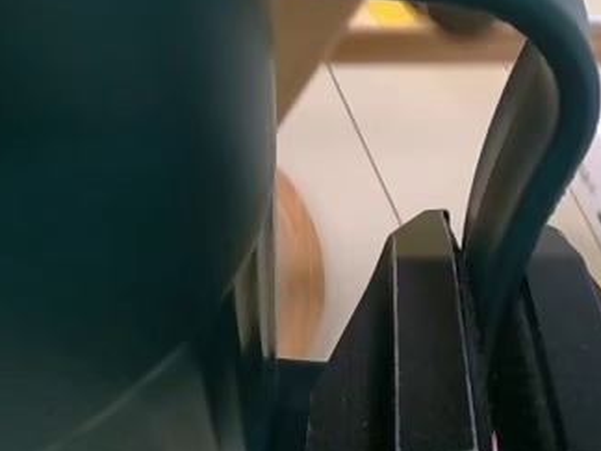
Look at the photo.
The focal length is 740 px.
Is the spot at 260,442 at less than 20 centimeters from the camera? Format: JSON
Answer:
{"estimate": true}
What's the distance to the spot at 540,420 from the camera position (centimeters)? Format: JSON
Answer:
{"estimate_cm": 6.1}
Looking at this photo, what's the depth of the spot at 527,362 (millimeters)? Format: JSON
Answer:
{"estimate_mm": 65}
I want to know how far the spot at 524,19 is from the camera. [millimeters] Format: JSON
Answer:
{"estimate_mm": 58}
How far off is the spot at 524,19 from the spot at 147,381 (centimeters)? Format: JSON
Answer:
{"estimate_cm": 5.1}
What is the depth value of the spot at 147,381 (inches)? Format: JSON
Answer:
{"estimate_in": 3.1}
